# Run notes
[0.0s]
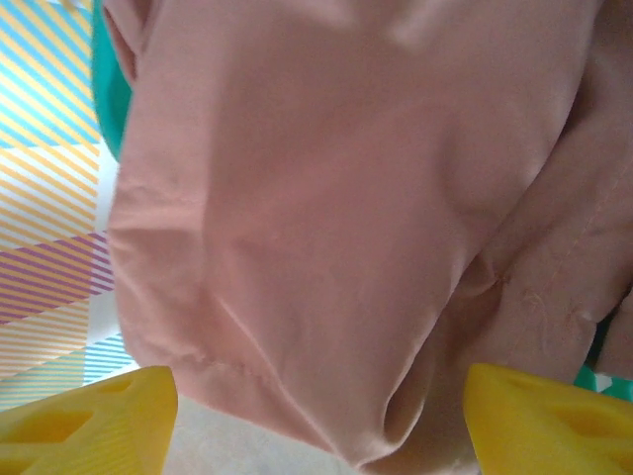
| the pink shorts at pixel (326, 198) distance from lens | 108 millimeters |
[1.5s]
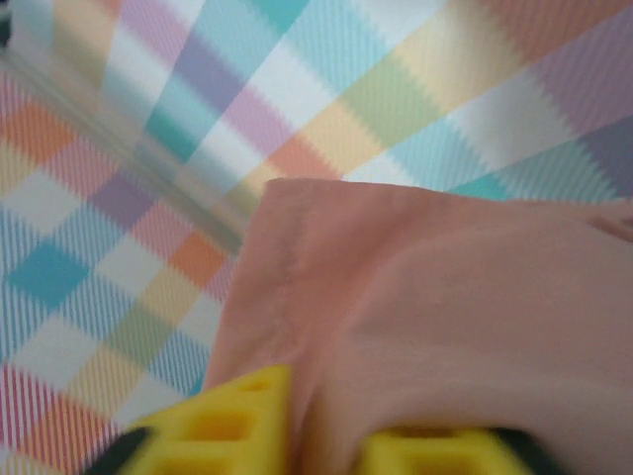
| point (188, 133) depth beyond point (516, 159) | 214 millimeters |
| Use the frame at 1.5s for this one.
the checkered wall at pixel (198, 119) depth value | 587 millimeters |
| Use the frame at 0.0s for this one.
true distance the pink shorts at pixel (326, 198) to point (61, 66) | 209 millimeters |
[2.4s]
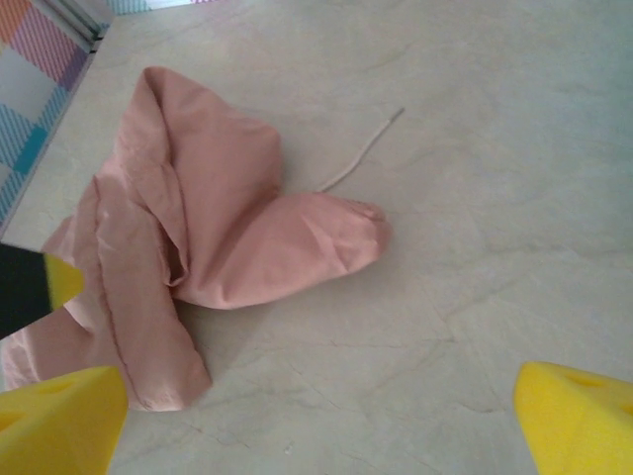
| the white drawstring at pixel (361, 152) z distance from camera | 395 millimeters |
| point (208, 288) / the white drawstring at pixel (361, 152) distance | 201 millimeters |
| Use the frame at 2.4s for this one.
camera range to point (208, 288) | 324 millimeters |
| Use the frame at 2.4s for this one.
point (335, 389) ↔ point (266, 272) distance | 113 millimeters |
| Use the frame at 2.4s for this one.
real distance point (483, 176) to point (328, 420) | 246 millimeters |
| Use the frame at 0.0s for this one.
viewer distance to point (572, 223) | 104 millimeters |
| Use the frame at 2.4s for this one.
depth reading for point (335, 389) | 322 millimeters |
